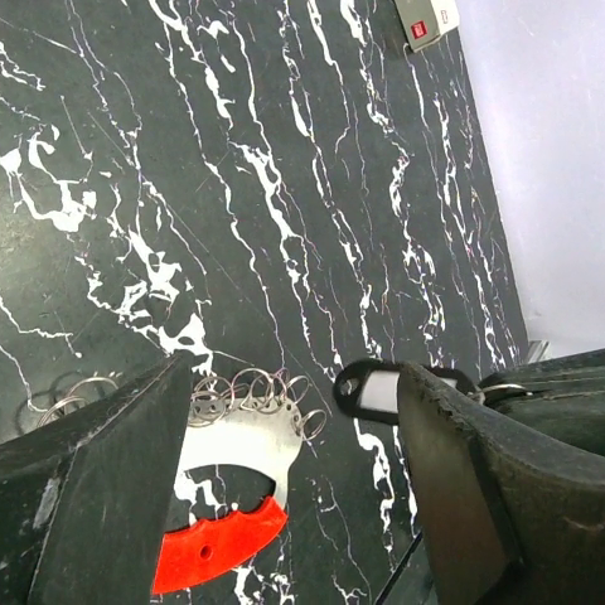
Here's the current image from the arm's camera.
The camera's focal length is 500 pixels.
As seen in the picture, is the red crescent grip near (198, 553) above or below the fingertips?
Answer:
Below
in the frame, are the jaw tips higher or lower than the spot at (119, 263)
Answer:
Lower
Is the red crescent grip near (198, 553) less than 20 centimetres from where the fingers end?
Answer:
Yes
